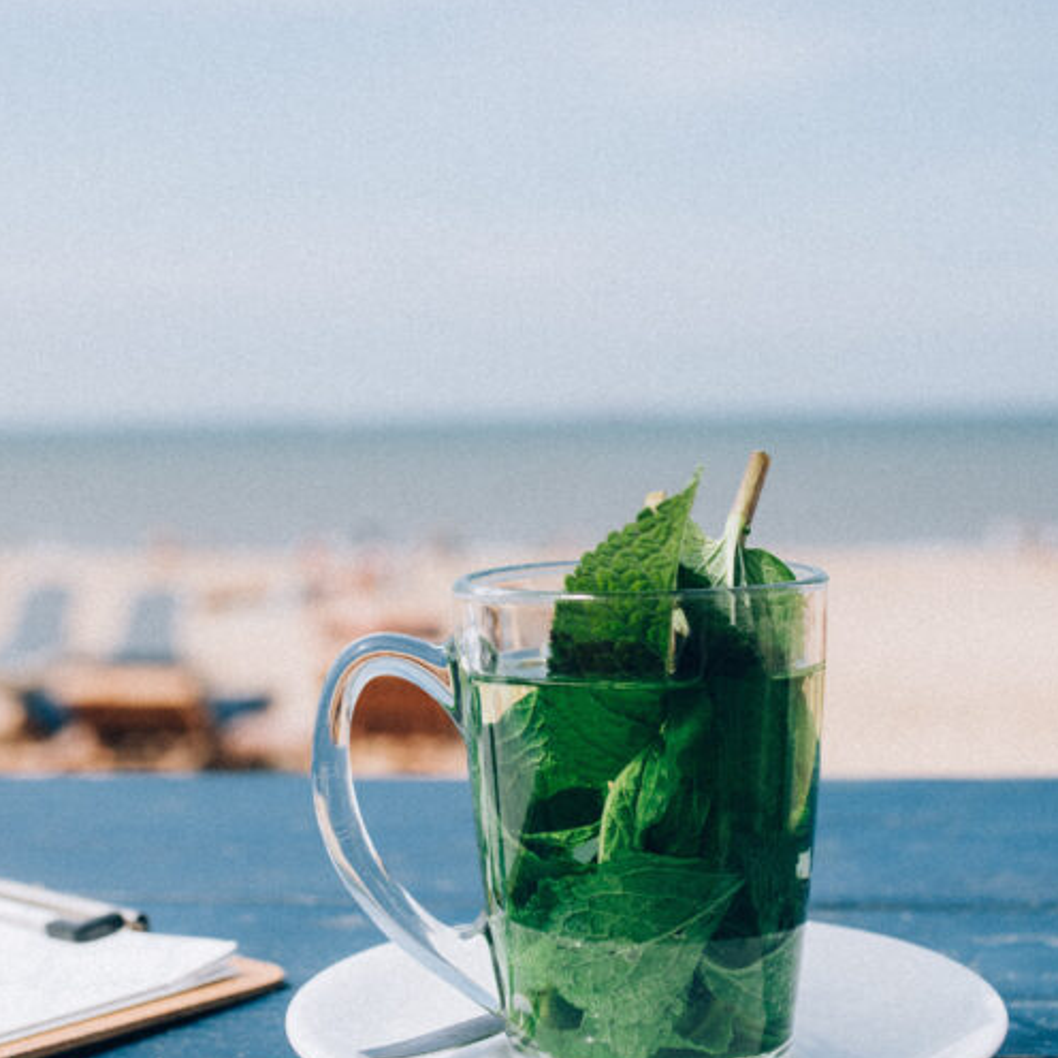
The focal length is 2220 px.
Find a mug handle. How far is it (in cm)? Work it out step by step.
Location: (350, 815)
Edge pixels: (355, 640), (434, 973)
Span in the image = √((434 − 355)² + (973 − 640)²) = 342 px
True span ≈ 7.1 cm
Depth = focal length × true span / span in the image = 2220 × 7.1 / 342 = 46.1 cm
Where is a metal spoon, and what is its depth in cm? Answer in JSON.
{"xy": [438, 1039], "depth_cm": 47.1}
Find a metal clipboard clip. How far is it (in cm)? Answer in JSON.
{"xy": [1, 896], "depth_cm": 59.5}
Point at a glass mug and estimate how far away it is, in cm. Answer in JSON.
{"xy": [613, 826], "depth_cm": 42.6}
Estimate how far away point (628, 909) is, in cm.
42.6
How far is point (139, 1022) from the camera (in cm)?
51.2
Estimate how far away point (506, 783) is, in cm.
44.5
